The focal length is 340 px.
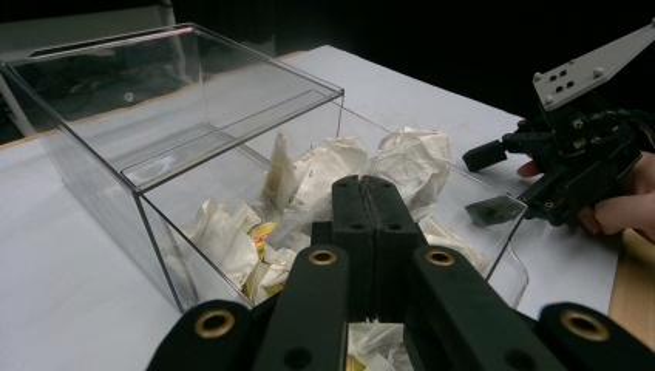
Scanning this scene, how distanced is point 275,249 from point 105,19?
1738mm

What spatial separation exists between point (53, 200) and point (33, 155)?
7.9cm

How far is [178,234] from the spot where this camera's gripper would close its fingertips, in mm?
82

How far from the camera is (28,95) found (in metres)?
0.204

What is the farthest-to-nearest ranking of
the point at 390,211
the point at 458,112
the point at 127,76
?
the point at 458,112
the point at 127,76
the point at 390,211

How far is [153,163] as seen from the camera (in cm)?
33.1

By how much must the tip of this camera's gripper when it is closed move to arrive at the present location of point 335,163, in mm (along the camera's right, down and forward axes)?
(-4, -24, 127)

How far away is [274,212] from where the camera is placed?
0.237 meters

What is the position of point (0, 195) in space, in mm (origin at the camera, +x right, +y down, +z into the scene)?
(-276, 8, 282)

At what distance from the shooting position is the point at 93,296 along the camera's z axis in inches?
8.83

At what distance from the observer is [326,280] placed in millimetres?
64

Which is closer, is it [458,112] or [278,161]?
[278,161]

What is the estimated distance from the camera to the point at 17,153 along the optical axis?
32.3 centimetres

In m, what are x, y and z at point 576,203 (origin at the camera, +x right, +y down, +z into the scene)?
(0.192, 0.013, 0.256)

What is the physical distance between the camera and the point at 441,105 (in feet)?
1.593

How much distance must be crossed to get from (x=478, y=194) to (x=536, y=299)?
119mm

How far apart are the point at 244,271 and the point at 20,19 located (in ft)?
5.647

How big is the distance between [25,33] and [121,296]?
5.217 feet

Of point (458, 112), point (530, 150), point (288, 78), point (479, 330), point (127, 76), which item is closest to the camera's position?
point (479, 330)

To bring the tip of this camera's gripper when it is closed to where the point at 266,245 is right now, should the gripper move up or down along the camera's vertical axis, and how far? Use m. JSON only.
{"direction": "down", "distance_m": 0.027}

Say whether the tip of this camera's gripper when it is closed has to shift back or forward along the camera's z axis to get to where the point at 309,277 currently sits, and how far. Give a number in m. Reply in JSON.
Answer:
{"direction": "back", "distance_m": 0.049}

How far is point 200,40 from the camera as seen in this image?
0.321 meters

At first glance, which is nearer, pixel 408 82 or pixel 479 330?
pixel 479 330

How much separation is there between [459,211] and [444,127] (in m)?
0.246

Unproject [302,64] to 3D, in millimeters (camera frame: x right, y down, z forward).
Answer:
(-43, -202, 555)

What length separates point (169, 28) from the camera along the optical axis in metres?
0.308

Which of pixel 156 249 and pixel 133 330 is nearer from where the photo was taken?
pixel 156 249
